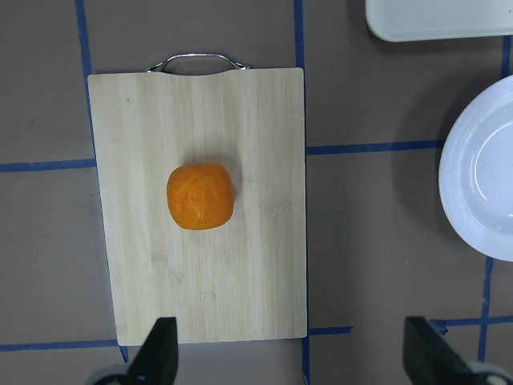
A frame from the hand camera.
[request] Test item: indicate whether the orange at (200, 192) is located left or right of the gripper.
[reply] left
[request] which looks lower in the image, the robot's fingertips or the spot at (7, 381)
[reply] the spot at (7, 381)
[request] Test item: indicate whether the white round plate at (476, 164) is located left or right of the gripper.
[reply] right
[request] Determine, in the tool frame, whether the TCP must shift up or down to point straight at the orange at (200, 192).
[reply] up
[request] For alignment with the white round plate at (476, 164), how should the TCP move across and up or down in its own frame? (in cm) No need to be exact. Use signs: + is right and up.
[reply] (24, 6)
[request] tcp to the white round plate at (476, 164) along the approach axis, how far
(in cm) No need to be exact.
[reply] 29
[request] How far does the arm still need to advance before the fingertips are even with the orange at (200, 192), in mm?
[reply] 214
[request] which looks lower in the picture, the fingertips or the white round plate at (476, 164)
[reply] the fingertips
